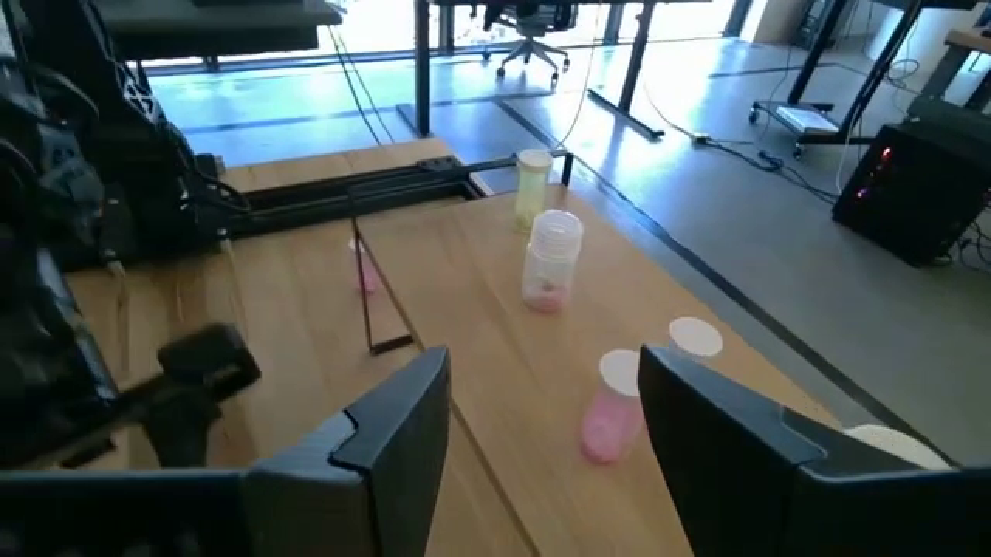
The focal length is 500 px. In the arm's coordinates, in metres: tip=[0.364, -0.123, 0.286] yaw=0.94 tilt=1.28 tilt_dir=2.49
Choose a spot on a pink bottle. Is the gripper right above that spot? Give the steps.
Pink bottle: at (613, 415)
Going straight down, the gripper lands: below the image
Error right in the image ≈ 0.049 m
Error up in the image ≈ 0.070 m
Image right, in the arm's axes = (cos(yaw), sin(yaw)) = (cos(0.94), sin(0.94)) = (0.590, 0.808)
Image up, in the arm's axes = (-sin(yaw), cos(yaw)) = (-0.808, 0.590)
Move = error right × image right + error up × image up = 0.049 × (0.590, 0.808) + 0.070 × (-0.808, 0.590) = (-0.028, 0.081) m
New position = tip + move = (0.364, -0.123) + (-0.028, 0.081) = (0.336, -0.042) m
Distance to move = √((-0.028)² + 0.081²) = 0.086 m
Lined up (within 0.02 m)? 0.086 ≥ 0.02, so no
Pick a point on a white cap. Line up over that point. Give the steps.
White cap: at (621, 361)
Going straight down, the gripper lands: below the image
Error right in the image ≈ 0.050 m
Error up in the image ≈ 0.086 m
Image right, in the arm's axes = (cos(yaw), sin(yaw)) = (cos(0.94), sin(0.94)) = (0.590, 0.808)
Image up, in the arm's axes = (-sin(yaw), cos(yaw)) = (-0.808, 0.590)
Move = error right × image right + error up × image up = 0.050 × (0.590, 0.808) + 0.086 × (-0.808, 0.590) = (-0.040, 0.091) m
New position = tip + move = (0.364, -0.123) + (-0.040, 0.091) = (0.324, -0.032) m
Distance to move = √((-0.040)² + 0.091²) = 0.099 m
Lined up before moving (within 0.02 m)? 0.099 ≥ 0.02, so no
